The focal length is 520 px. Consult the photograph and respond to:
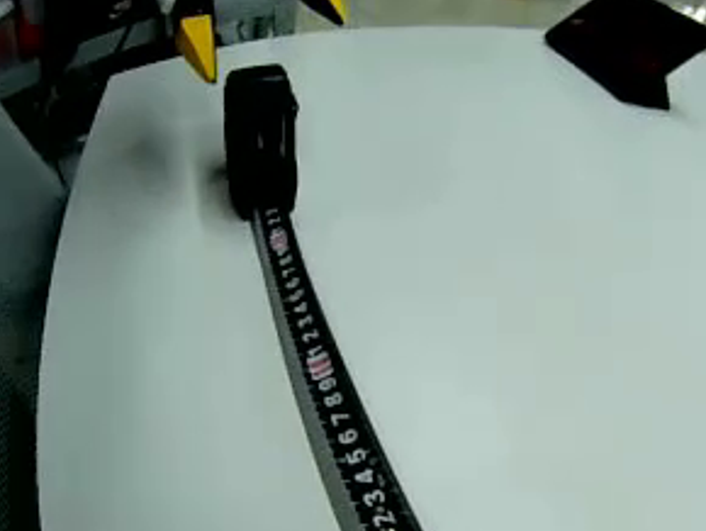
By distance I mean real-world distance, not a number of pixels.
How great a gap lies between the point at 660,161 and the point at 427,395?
0.34 meters

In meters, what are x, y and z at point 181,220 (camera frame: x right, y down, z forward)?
(-0.116, -0.032, 0.332)

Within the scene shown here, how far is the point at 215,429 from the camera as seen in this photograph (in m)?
0.22

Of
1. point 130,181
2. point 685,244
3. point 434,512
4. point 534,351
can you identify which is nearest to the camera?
point 434,512

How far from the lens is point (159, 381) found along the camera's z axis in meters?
0.24

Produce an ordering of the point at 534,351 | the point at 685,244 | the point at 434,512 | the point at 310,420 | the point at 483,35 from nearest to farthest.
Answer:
the point at 434,512 < the point at 310,420 < the point at 534,351 < the point at 685,244 < the point at 483,35

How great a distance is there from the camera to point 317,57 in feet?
1.82

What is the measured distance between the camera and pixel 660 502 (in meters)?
0.18

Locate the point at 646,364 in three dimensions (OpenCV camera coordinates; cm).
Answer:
(15.5, 5.1, 24.0)

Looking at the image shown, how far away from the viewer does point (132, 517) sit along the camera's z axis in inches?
7.44

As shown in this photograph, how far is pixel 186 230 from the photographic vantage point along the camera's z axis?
1.064ft

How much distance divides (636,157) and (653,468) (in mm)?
311

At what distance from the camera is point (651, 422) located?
21.3cm

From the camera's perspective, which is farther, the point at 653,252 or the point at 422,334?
the point at 653,252

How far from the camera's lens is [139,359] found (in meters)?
0.25

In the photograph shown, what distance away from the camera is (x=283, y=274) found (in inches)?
11.13

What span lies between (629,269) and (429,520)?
209mm

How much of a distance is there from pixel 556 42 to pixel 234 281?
0.59 meters

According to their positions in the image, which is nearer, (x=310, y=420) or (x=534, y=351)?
(x=310, y=420)

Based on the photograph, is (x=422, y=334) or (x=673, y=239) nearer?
(x=422, y=334)

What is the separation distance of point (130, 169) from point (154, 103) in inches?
4.79

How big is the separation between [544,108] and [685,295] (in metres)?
0.26

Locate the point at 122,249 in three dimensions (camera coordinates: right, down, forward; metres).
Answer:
(-0.151, -0.014, 0.314)
